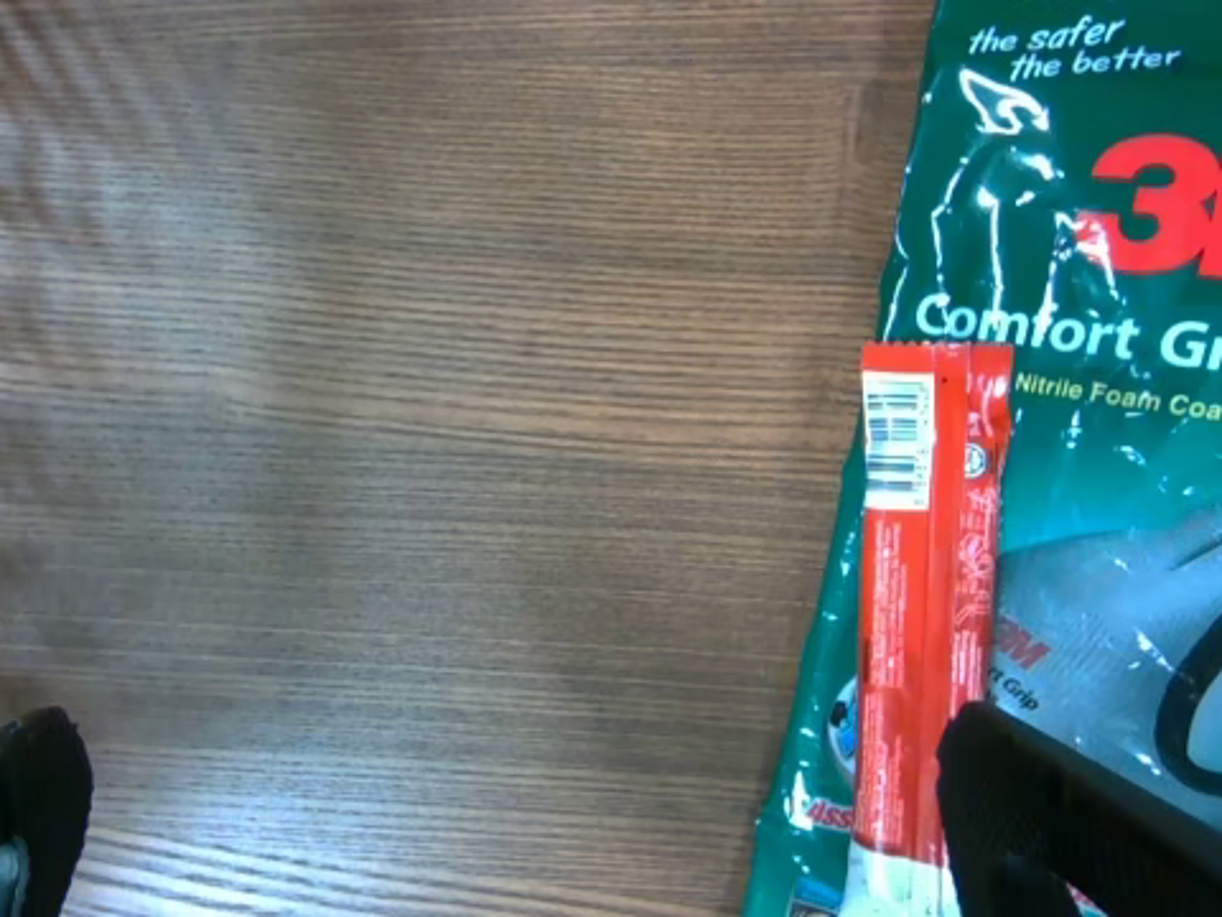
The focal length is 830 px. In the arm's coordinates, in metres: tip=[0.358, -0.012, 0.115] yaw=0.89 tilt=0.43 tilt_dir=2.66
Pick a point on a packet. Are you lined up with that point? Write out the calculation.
Packet: at (1113, 220)
Going straight down, the gripper lands at: (559, 572)
Gap right in the image ≈ 0.123 m
Gap up in the image ≈ 0.084 m
Image right, in the arm's axes = (cos(yaw), sin(yaw)) = (cos(0.89), sin(0.89)) = (0.629, 0.777)
Image up, in the arm's axes = (-sin(yaw), cos(yaw)) = (-0.777, 0.629)
Move = gap right × image right + gap up × image up = 0.123 × (0.629, 0.777) + 0.084 × (-0.777, 0.629) = (0.012, 0.148) m
Goal = tip + move = (0.358, -0.012) + (0.012, 0.148) = (0.370, 0.136) m
Length of the move = √(0.012² + 0.148²) = 0.148 m
Lined up (within 0.02 m)? 0.148 ≥ 0.02, so no
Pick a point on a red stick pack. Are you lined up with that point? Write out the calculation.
Red stick pack: at (933, 383)
Going straight down, the gripper lands at: (559, 572)
Gap right in the image ≈ 0.088 m
Gap up in the image ≈ 0.049 m
Image right, in the arm's axes = (cos(yaw), sin(yaw)) = (cos(0.89), sin(0.89)) = (0.629, 0.777)
Image up, in the arm's axes = (-sin(yaw), cos(yaw)) = (-0.777, 0.629)
Move = gap right × image right + gap up × image up = 0.088 × (0.629, 0.777) + 0.049 × (-0.777, 0.629) = (0.017, 0.099) m
Goal = tip + move = (0.358, -0.012) + (0.017, 0.099) = (0.375, 0.087) m
Length of the move = √(0.017² + 0.099²) = 0.100 m
Lined up (within 0.02 m)? 0.100 ≥ 0.02, so no
